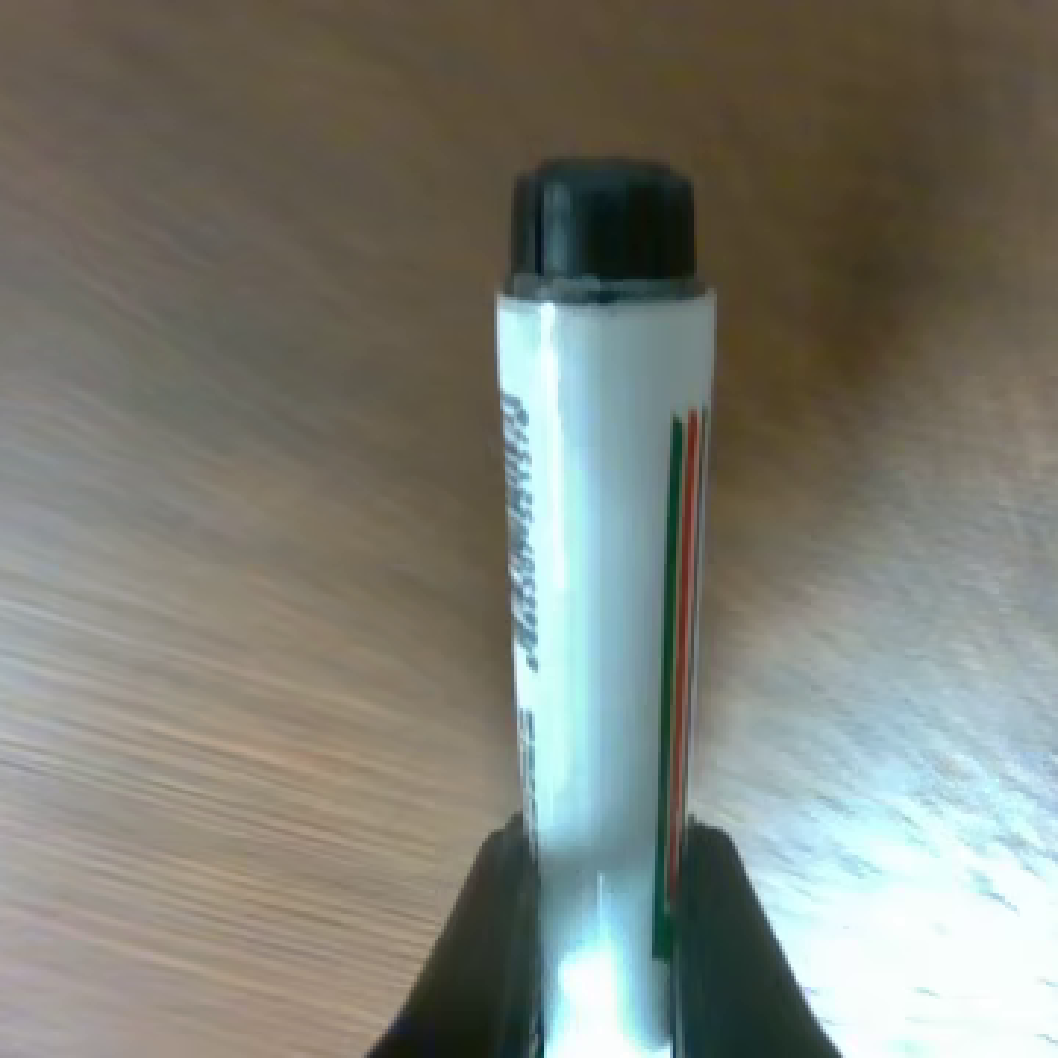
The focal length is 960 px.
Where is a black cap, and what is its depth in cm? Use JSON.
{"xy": [601, 207], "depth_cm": 6.8}
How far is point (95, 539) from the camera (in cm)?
11.6
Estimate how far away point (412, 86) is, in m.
0.096
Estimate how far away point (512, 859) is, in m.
0.083
